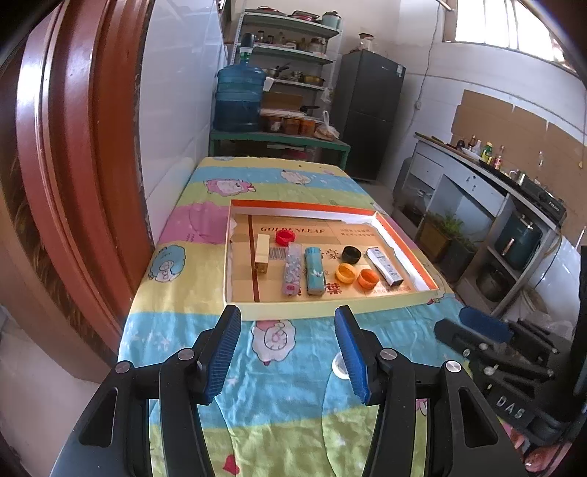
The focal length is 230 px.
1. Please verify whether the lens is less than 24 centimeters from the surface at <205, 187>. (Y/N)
N
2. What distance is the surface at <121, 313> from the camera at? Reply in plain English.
The estimated depth of the surface at <121, 313> from the camera is 25.9 centimeters.
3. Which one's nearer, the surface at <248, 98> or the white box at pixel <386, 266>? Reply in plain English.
Of the two, the surface at <248, 98> and the white box at pixel <386, 266>, the one nearest the camera is the white box at pixel <386, 266>.
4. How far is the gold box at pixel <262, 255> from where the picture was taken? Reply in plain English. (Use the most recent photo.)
The camera's distance to the gold box at pixel <262, 255> comes out to 30.3 centimeters.
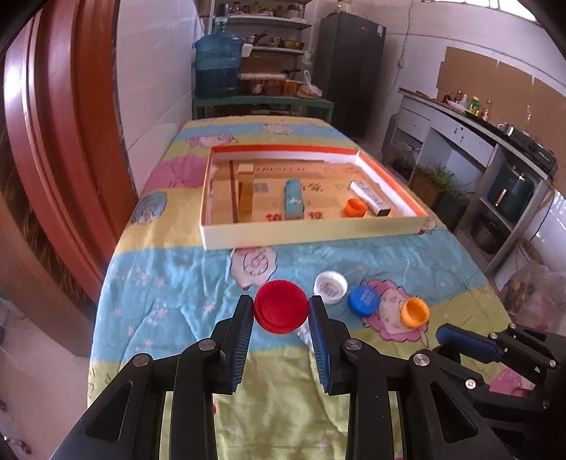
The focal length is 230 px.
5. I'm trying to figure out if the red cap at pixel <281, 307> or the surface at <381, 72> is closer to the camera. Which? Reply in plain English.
Comparing the red cap at pixel <281, 307> with the surface at <381, 72>, the nearer to the camera is the red cap at pixel <281, 307>.
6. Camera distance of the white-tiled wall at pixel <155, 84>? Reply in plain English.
The white-tiled wall at pixel <155, 84> appears at a camera distance of 35.0 centimeters.
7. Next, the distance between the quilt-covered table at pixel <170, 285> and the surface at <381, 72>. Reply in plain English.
A string stretched from the quilt-covered table at pixel <170, 285> to the surface at <381, 72> would measure 284.9 centimeters.
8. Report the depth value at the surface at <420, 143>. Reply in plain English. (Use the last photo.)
The depth of the surface at <420, 143> is 135.5 centimeters.
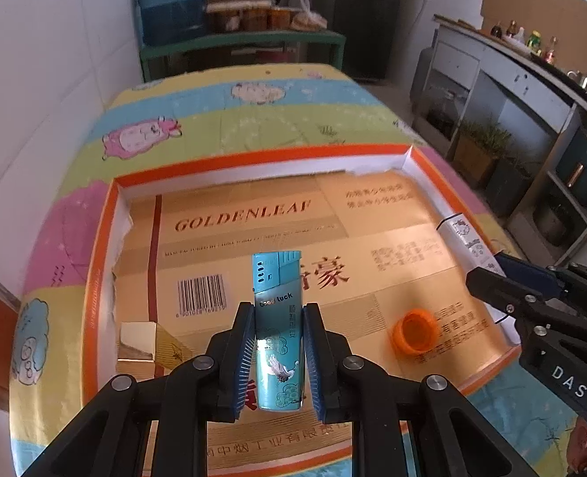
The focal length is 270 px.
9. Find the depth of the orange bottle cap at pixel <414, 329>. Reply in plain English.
The orange bottle cap at pixel <414, 329> is at a depth of 16.3 centimeters.
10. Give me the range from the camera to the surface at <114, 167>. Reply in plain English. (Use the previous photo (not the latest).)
The camera depth at the surface at <114, 167> is 22.4 centimeters.
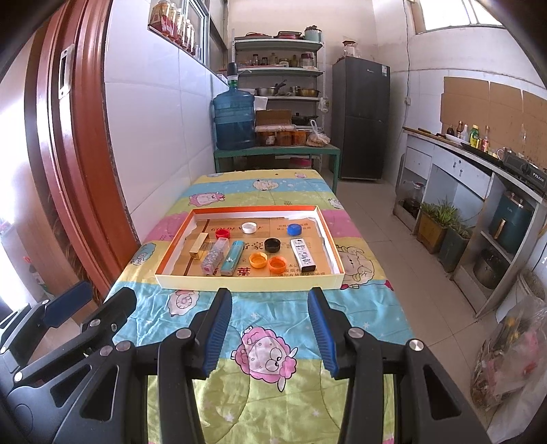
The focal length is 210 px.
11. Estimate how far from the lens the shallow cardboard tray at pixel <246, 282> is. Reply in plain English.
From where the picture was taken, the shallow cardboard tray at pixel <246, 282> is about 30.1 centimeters away.
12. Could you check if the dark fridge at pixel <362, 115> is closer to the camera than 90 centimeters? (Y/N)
N
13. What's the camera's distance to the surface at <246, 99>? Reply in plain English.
The camera's distance to the surface at <246, 99> comes out to 108.4 centimeters.
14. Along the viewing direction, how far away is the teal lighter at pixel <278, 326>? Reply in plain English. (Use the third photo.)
Looking through the camera, the teal lighter at pixel <278, 326> is about 11.5 centimeters away.
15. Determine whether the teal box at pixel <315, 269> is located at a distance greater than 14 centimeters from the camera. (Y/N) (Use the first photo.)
Y
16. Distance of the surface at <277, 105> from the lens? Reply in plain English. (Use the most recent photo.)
From the look of it, the surface at <277, 105> is 214.2 centimeters from the camera.
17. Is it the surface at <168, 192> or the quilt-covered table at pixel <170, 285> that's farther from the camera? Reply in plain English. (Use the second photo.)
Between the surface at <168, 192> and the quilt-covered table at pixel <170, 285>, the greater distance from the camera belongs to the surface at <168, 192>.
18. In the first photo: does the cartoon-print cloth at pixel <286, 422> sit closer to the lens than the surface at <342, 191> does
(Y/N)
Y
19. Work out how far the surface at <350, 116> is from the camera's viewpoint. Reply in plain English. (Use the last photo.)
The distance between the lens and the surface at <350, 116> is 187.0 centimeters.
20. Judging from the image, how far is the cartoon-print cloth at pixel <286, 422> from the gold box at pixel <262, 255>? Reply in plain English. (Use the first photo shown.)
The actual distance between the cartoon-print cloth at pixel <286, 422> and the gold box at pixel <262, 255> is close to 20.8 centimeters.
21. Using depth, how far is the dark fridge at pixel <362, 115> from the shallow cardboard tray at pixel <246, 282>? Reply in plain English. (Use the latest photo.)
Between the dark fridge at pixel <362, 115> and the shallow cardboard tray at pixel <246, 282>, the distance is 233.8 centimeters.
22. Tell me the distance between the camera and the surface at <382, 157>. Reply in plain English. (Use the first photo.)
The range from the camera to the surface at <382, 157> is 228.3 centimeters.
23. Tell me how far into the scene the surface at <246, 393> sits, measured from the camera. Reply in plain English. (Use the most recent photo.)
From the look of it, the surface at <246, 393> is 18.7 centimeters from the camera.
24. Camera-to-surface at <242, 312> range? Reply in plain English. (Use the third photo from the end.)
The surface at <242, 312> sits 10.1 centimeters from the camera.
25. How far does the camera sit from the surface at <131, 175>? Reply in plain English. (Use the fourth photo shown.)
Measured from the camera, the surface at <131, 175> is 38.5 centimeters away.
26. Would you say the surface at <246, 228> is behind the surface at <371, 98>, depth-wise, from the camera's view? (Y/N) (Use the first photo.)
N
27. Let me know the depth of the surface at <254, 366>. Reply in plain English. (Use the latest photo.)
From where the picture was taken, the surface at <254, 366> is about 21.7 centimeters away.
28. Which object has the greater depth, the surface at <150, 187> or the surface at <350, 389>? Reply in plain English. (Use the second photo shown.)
Of the surface at <150, 187> and the surface at <350, 389>, the more distant from the viewpoint is the surface at <150, 187>.
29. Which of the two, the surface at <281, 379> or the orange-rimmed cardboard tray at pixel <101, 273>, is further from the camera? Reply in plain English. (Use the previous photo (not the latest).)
Ranking the surface at <281, 379> and the orange-rimmed cardboard tray at pixel <101, 273> by depth, the farther comes out as the orange-rimmed cardboard tray at pixel <101, 273>.
